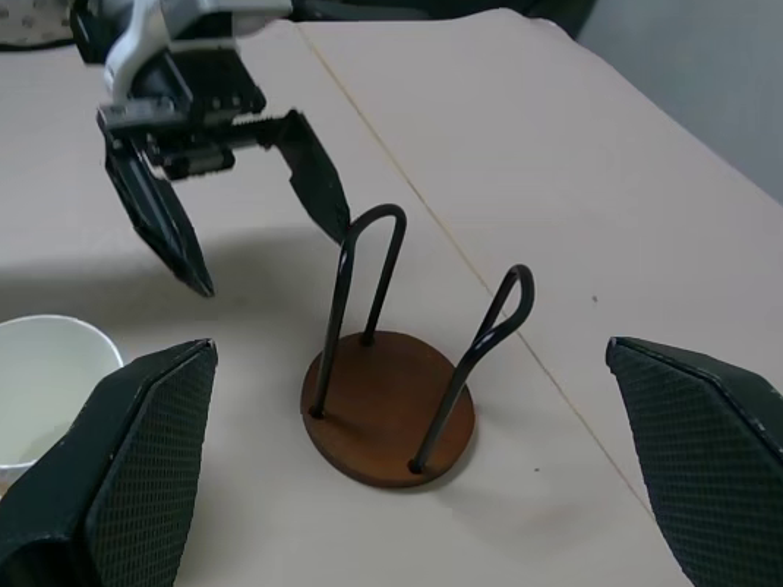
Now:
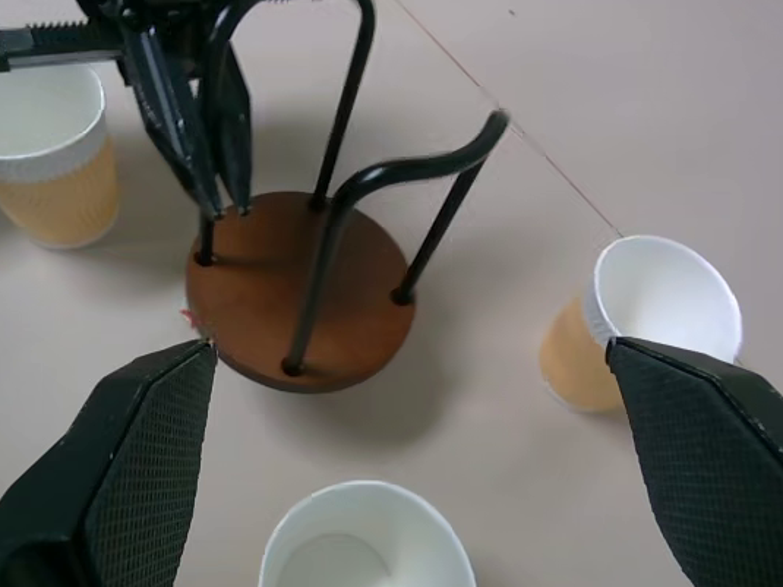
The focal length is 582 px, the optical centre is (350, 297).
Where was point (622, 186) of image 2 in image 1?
hidden
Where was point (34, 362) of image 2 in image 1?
out of view
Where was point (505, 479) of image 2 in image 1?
out of view
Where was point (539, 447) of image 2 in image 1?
out of view
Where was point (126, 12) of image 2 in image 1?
moved
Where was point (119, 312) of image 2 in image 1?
out of view
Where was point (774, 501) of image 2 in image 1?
on the gripper
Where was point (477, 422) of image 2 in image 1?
out of view
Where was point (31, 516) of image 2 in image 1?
on the gripper
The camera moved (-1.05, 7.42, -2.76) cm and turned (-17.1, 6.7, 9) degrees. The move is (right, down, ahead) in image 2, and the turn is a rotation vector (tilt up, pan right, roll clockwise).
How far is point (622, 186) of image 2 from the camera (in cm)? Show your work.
In image 1: hidden, so can't triangulate
Depth ≈ 41.1 cm
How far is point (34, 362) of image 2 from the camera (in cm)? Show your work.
In image 1: out of view, so can't triangulate
Depth ≈ 28.1 cm
